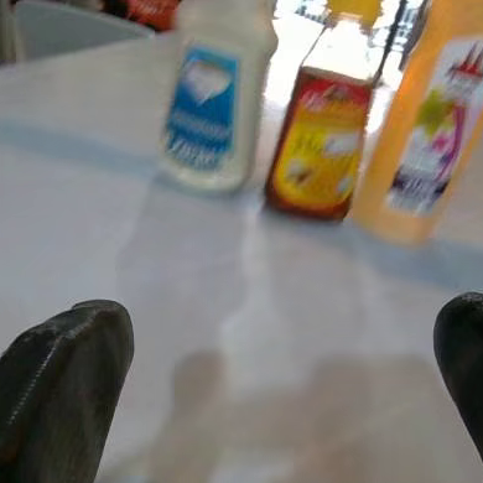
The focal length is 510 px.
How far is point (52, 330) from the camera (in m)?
0.078
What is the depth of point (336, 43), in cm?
26.4
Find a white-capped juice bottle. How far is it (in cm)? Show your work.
Position in the image: (211, 133)
Edge pixels: (176, 89), (262, 98)
Size in the image = √((262 - 176)² + (98 - 89)²) = 86 px
True size ≈ 4.9 cm
Distance = focal length · true size / size in the image = 510 · 4.9 / 86 = 29.1 cm
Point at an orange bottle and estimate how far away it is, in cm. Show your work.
Position in the image: (316, 166)
Edge pixels: (292, 95), (366, 115)
Size in the image = √((366 - 292)² + (115 - 95)²) = 77 px
True size ≈ 4.3 cm
Distance = focal length · true size / size in the image = 510 · 4.3 / 77 = 28.5 cm
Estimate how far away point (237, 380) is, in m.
0.189
